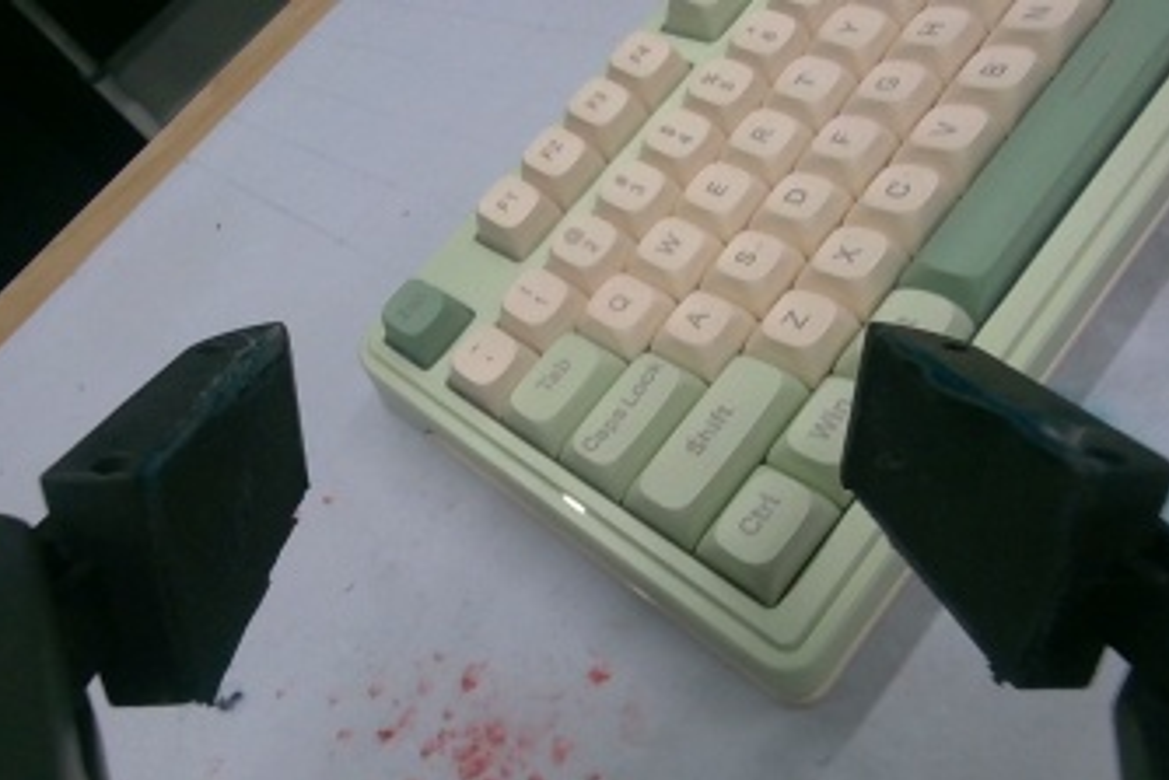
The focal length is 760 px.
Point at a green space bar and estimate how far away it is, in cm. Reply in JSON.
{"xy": [985, 239], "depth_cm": 15.0}
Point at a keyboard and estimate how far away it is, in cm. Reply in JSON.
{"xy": [817, 166], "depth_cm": 17.6}
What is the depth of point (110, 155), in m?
1.477
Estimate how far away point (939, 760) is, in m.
0.135
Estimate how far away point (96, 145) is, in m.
1.456
